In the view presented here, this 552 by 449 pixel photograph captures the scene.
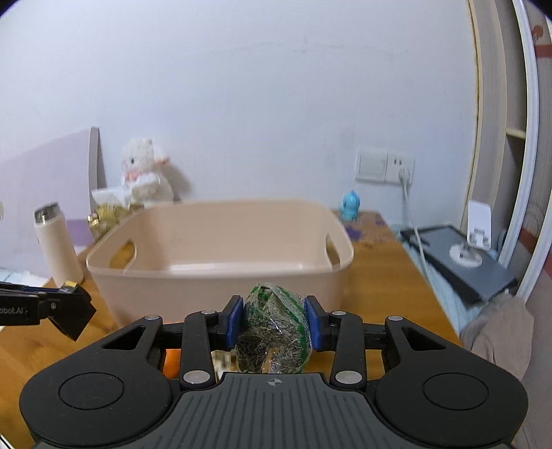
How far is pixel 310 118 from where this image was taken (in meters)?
0.60

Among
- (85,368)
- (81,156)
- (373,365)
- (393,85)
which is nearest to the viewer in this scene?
(85,368)

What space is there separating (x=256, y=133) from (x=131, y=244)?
0.41 metres

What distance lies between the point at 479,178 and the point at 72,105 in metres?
1.35

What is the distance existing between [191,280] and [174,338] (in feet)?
0.43

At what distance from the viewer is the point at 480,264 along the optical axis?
1.580 ft

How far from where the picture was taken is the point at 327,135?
0.62 meters

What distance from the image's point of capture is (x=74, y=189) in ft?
2.10

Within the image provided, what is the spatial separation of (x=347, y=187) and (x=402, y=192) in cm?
16.9

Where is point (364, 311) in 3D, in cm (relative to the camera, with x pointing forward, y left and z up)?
(33.7, -12.7, -9.6)

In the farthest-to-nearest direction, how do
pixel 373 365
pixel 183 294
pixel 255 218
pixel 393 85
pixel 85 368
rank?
1. pixel 393 85
2. pixel 255 218
3. pixel 373 365
4. pixel 183 294
5. pixel 85 368

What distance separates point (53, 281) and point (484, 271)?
95.2cm

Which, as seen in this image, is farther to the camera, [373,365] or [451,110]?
[451,110]

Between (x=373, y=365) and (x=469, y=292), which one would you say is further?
(x=469, y=292)

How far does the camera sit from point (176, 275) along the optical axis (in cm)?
21.3

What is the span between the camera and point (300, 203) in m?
0.39

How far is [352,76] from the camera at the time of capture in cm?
53.8

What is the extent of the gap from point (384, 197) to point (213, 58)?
603mm

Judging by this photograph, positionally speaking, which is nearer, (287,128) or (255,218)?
(255,218)

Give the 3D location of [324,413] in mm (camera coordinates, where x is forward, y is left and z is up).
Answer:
(45, -11, -36)

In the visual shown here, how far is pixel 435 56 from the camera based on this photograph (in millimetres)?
468

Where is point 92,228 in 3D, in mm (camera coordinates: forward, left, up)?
(530, 453, 33)

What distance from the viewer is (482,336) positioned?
13.38 inches
